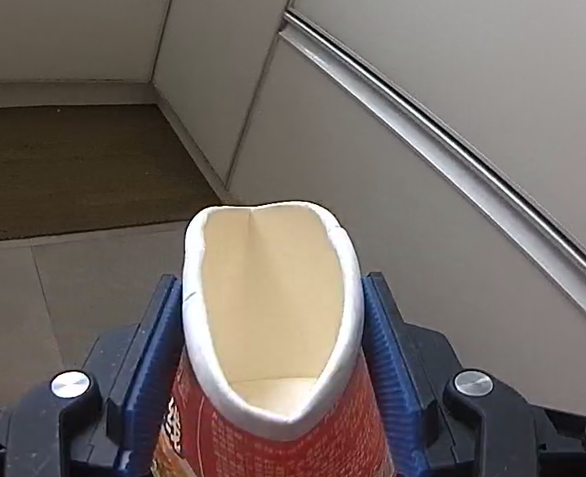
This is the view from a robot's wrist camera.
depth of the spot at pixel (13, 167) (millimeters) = 811
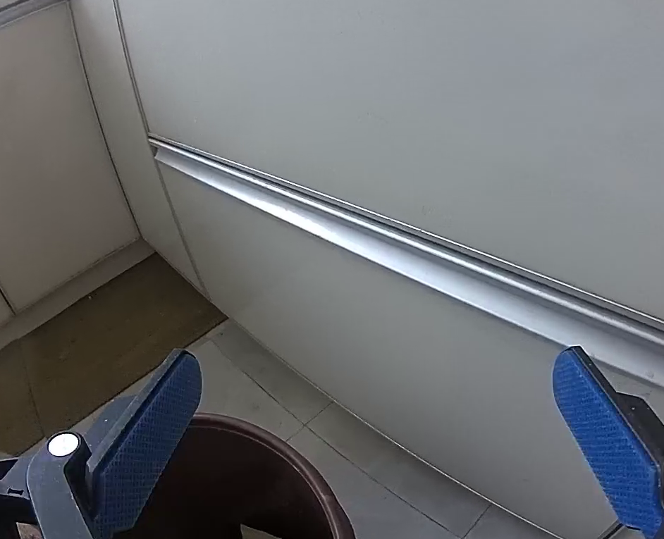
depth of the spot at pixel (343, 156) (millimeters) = 283
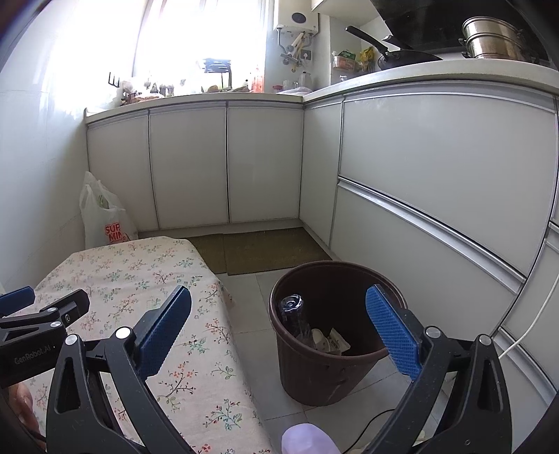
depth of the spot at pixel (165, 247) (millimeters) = 567
